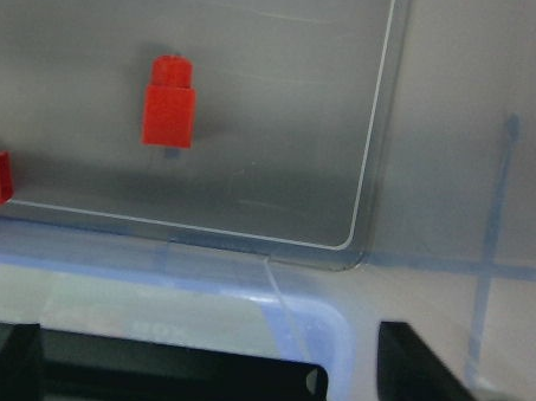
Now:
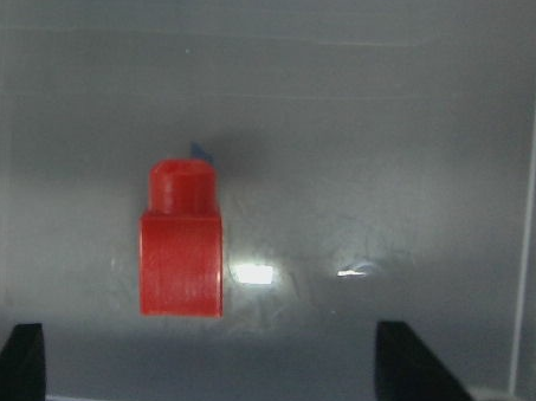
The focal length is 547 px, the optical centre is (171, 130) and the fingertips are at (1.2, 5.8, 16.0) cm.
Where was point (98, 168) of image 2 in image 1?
[116, 60]
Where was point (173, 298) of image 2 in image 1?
[163, 134]
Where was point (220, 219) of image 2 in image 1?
[194, 91]
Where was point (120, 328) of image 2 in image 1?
[118, 163]
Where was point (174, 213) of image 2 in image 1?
[167, 84]
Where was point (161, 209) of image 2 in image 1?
[159, 82]
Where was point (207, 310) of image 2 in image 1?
[183, 143]
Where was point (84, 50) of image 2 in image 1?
out of view
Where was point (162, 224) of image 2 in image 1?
[160, 90]
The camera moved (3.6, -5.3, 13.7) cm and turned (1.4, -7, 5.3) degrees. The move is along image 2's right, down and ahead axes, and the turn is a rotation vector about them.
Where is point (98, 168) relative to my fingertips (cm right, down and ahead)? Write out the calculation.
Same point in image 1: (116, 60)
Lens distortion: small
Corrected for the turn = (116, 60) rotated by (-1.4, 7, -5.3) degrees = (177, 76)
Shift in y = 76 - 168 = -92 px
Pixels from centre = 76 - 130 = -54 px
Depth = (focal length × move down - pixels from centre × move ahead) / shift = (547 × (-5.3) - (-54) × 13.7) / (-92) = (-2899.1 - (-739.8)) / (-92) = -2159.3 / (-92) = 23.5 cm
Right of the camera = (x - centre x) × depth / focal length = (98 - 171) × 23.5 / 547 = -3.1 cm
Down from the camera = (y - centre y) × depth / focal length = (168 - 130) × 23.5 / 547 = 1.6 cm
Offset = (right, down, depth) - fingertips = (-3.1, 1.6, 23.5) - (1.2, 5.8, 16.0) = (-4.3, -4.2, 7.5) cm
Between the fingers? no
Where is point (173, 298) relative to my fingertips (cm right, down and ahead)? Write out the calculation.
Same point in image 1: (163, 134)
Lens distortion: small
Corrected for the turn = (163, 134) rotated by (-1.4, 7, -5.3) degrees = (231, 145)
Shift in y = 145 - 298 = -153 px
Pixels from centre = 145 - 130 = 15 px
Depth = (focal length × move down - pixels from centre × move ahead) / shift = (547 × (-5.3) - 15 × 13.7) / (-153) = (-2899.1 - 205.5) / (-153) = -3104.6 / (-153) = 20.3 cm
Right of the camera = (x - centre x) × depth / focal length = (173 - 171) × 20.3 / 547 = 0.1 cm
Down from the camera = (y - centre y) × depth / focal length = (298 - 130) × 20.3 / 547 = 6.2 cm
Offset = (right, down, depth) - fingertips = (0.1, 6.2, 20.3) - (1.2, 5.8, 16.0) = (-1.1, 0.4, 4.3) cm
Between the fingers? no
